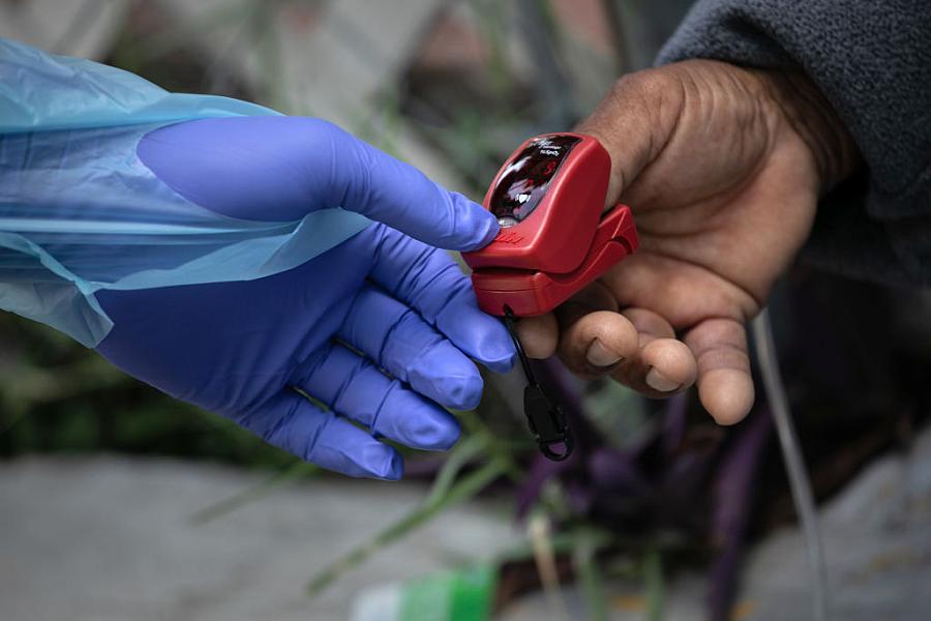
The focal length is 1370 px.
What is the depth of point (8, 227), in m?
0.416
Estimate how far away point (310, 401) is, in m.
0.487
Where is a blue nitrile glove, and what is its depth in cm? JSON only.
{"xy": [318, 297], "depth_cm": 47.2}
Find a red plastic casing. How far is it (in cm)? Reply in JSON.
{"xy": [553, 238], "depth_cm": 43.3}
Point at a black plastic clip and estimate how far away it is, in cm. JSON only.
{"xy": [540, 408], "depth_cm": 44.7}
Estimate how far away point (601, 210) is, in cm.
45.3
